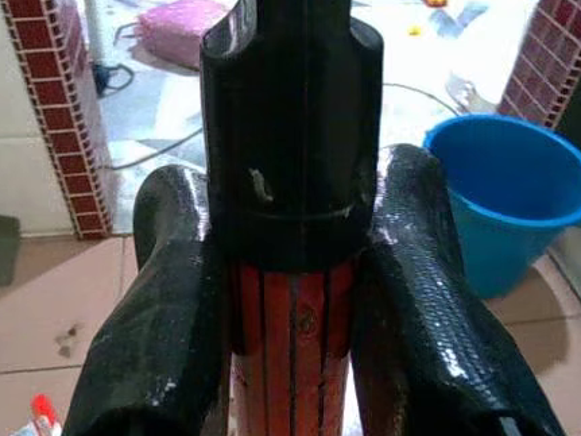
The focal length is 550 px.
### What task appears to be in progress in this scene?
Possibly cleaning or tidying the floor

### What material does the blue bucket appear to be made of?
The blue bucket appears to be made of plastic.

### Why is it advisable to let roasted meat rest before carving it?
Resting helps the meat retain its juices when it is cut.

### From the camera, how far is the surface at column 473, row 3? Roughly is fine.
Its depth is about 1825 millimetres.

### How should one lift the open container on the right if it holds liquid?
Keep it upright and lift it slowly

### how far is it the surface at column 473, row 3 to the spot at pixel column 291, row 394
Roughly is fine.
Around 1973 millimetres.

### What distance separates the surface at column 440, row 119 from the camera? Roughly is fine.
Depth: 1380 millimetres.

